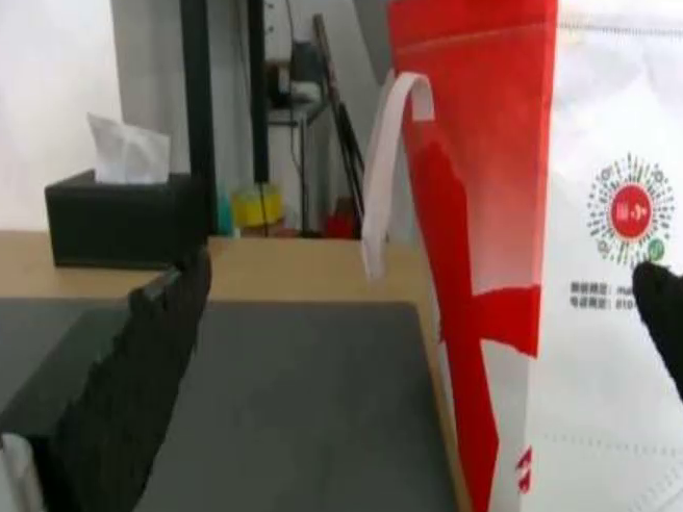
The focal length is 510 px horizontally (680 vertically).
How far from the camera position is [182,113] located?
112.9 centimetres

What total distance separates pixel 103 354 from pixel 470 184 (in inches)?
9.67

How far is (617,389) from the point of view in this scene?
26.8cm

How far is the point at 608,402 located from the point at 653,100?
124mm

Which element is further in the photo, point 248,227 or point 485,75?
point 248,227

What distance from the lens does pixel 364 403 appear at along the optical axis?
0.500 m

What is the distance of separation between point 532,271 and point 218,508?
10.78 inches

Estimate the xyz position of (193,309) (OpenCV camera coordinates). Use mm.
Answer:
(-33, 9, 116)

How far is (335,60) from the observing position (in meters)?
3.013

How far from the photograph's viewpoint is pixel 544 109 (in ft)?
0.849

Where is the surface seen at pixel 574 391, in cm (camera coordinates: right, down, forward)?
(13.1, 5.7, 27.3)

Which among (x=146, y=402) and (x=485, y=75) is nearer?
(x=146, y=402)

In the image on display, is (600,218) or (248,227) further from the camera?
(248,227)

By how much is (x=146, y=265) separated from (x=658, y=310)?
2.522ft

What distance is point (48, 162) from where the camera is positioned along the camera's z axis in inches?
36.97

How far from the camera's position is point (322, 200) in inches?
108.84

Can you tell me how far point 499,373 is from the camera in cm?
29.5

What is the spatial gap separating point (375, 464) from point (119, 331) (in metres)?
0.369

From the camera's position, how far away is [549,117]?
10.16 inches

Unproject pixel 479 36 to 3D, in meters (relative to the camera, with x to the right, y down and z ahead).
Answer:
(0.078, -0.092, 0.281)

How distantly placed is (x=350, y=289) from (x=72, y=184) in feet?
1.434

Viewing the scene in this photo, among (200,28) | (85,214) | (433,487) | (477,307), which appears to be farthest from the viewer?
(200,28)

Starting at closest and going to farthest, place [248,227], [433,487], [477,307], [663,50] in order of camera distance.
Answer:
[663,50], [477,307], [433,487], [248,227]
